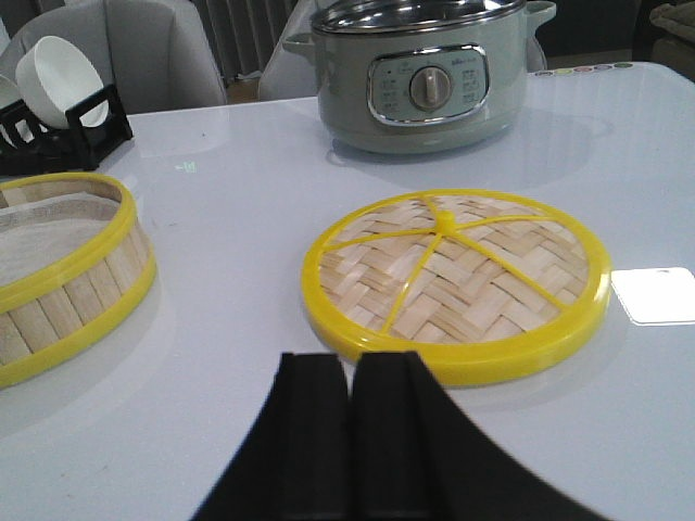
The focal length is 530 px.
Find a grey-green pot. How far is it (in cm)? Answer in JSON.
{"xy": [418, 76], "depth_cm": 51.7}
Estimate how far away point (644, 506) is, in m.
0.244
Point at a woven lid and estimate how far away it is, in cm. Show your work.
Position in the image: (456, 282)
Endpoints: (302, 287), (608, 287)
Apparent span = 608 - 302 = 306 px
Real span ≈ 20.3 cm
Distance from the camera = focal length × real span / apparent span = 530 × 20.3 / 306 = 35.2 cm
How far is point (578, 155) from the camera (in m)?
0.553
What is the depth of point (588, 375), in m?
0.311
